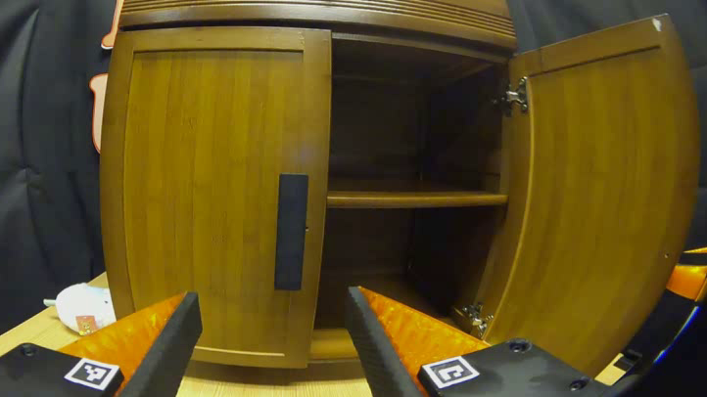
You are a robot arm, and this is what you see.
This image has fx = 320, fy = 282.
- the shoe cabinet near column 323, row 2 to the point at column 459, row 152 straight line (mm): 396
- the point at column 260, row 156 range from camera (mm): 339
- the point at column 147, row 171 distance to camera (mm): 309
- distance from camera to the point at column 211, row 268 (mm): 353
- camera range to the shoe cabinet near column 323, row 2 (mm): 314
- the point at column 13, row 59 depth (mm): 437
